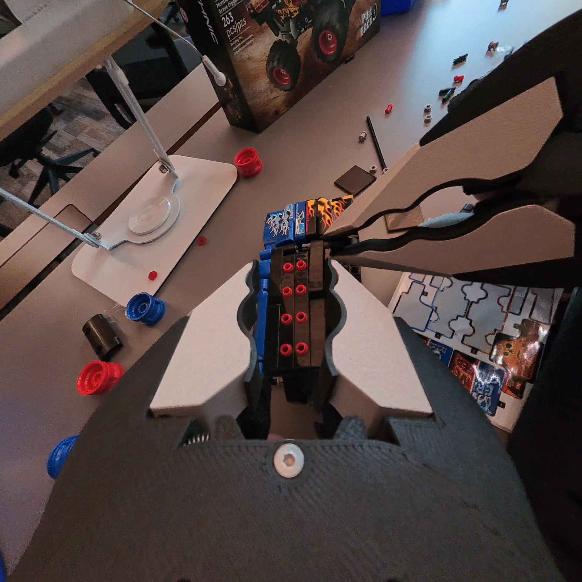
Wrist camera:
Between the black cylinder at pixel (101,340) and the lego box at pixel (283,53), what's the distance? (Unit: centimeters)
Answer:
40.0 centimetres
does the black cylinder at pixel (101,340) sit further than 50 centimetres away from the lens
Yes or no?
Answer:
No
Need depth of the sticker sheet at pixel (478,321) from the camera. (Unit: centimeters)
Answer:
18.2 centimetres
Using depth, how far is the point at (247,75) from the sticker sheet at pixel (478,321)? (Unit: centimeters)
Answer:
36.2 centimetres
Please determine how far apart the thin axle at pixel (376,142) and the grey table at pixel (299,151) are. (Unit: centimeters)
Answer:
9.4 centimetres
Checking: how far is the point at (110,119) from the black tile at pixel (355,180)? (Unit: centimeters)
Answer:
315.9 centimetres
